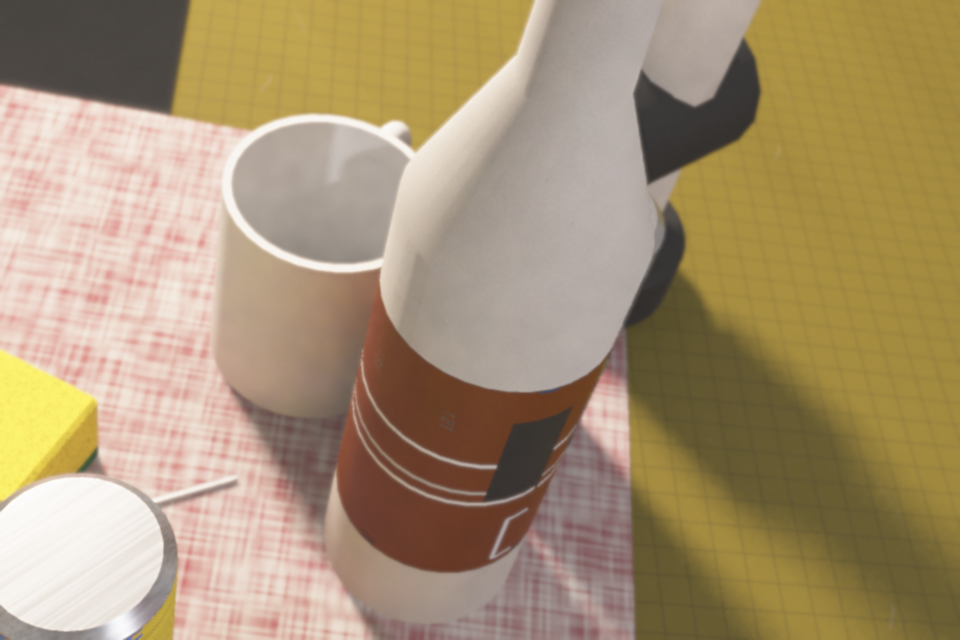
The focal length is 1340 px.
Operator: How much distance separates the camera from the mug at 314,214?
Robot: 57.1 cm
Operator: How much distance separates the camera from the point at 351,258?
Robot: 58.8 cm
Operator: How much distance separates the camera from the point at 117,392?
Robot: 54.1 cm
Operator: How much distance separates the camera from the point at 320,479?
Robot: 53.4 cm
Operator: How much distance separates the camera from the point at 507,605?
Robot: 51.6 cm
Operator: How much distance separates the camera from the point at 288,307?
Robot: 49.9 cm
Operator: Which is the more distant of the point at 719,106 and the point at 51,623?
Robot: the point at 719,106
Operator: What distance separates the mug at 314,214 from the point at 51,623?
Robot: 26.8 cm
